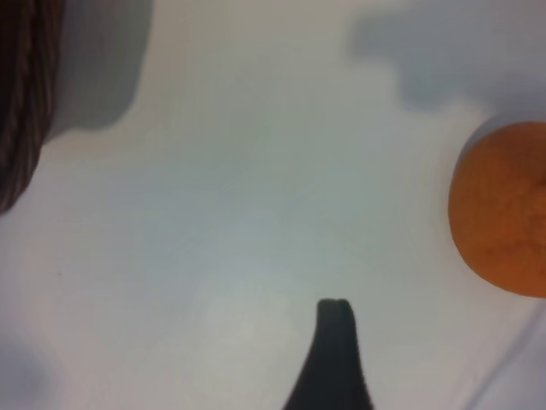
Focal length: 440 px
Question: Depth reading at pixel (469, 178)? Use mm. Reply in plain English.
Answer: It's 208 millimetres away.

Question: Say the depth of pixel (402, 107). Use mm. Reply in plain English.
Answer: That's 218 millimetres.

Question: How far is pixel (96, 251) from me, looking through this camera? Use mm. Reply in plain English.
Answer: Maybe 243 millimetres.

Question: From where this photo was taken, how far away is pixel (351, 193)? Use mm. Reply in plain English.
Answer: About 229 millimetres from the camera.

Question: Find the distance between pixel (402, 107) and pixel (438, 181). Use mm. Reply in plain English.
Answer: 42 millimetres or so.

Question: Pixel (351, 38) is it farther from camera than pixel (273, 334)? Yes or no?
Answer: no

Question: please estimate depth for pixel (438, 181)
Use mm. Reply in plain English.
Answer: It's roughly 224 millimetres from the lens.

